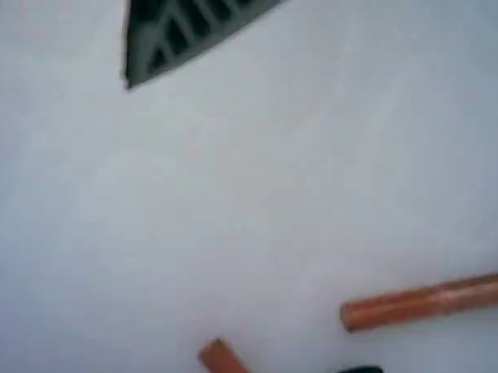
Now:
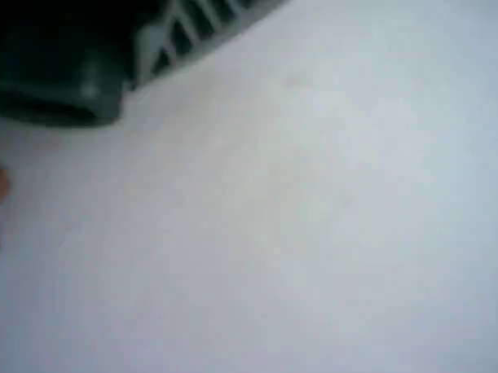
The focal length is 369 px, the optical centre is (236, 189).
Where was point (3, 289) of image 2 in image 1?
out of view
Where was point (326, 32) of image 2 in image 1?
out of view
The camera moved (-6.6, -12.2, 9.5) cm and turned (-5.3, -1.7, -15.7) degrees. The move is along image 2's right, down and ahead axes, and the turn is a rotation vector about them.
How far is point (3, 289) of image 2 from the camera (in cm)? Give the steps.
In image 1: out of view, so can't triangulate
Estimated depth: about 15.4 cm
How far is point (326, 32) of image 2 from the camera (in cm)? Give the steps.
In image 1: out of view, so can't triangulate
Estimated depth: about 14.4 cm
